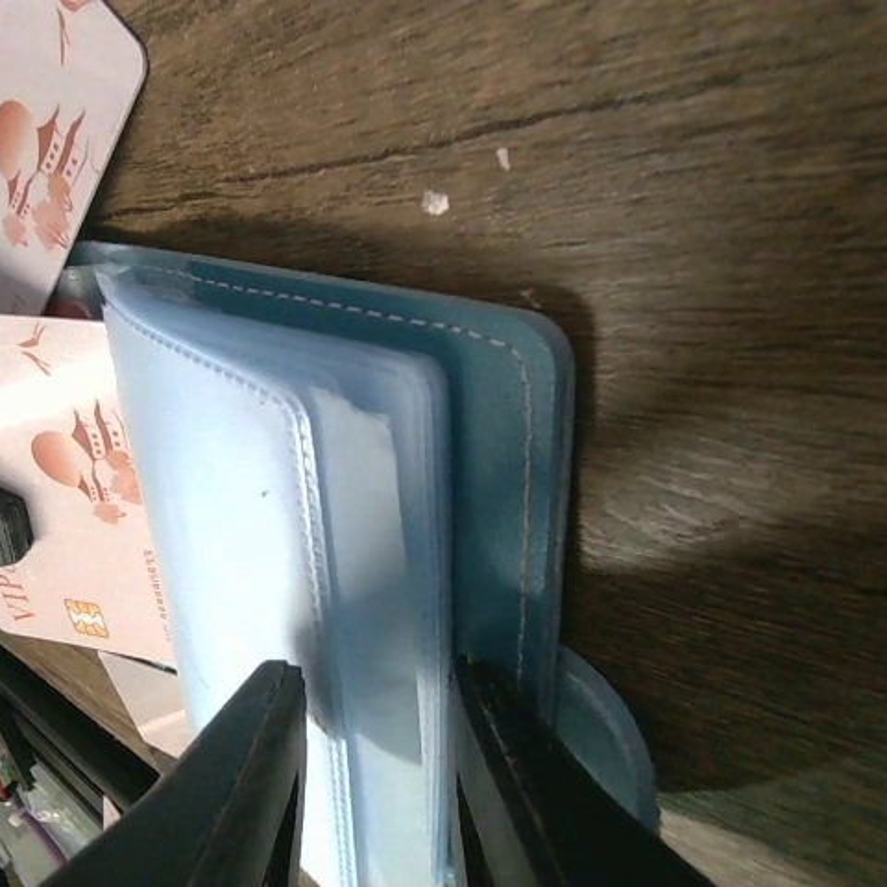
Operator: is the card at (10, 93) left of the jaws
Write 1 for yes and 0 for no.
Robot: 1
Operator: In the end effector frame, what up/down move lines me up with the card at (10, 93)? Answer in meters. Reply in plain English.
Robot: The vertical component of the card at (10, 93)'s offset from the gripper axis, in the wrist image, is 0.074 m up.
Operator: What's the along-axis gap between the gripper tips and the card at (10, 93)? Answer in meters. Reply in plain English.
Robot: The fingertips would draw level with the card at (10, 93) after a forward move of 0.052 m.
